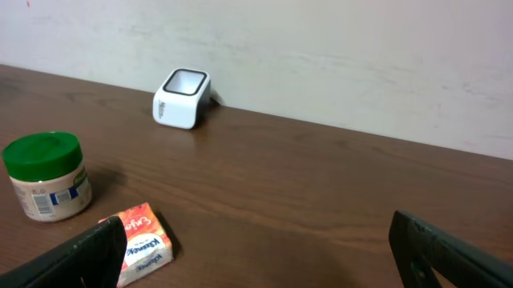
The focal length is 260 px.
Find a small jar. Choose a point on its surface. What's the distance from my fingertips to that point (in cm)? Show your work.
Where the fingertips would meet: pixel (253, 238), depth: about 9.5 cm
Small jar: pixel (43, 161), depth: about 25.0 cm
Ahead = object depth - fingertip depth = 25.0 - 9.5 = 15.5 cm
Right of the fingertips: about -20.4 cm
Down from the fingertips: about -1.7 cm
Distance = sqrt(ahead^2 + right^2 + down^2) = sqrt(15.5^2 + (-20.4)^2 + (-1.7)^2) = 25.7 cm
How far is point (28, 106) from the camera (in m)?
0.514
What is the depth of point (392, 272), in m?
0.280
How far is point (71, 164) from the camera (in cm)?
26.9
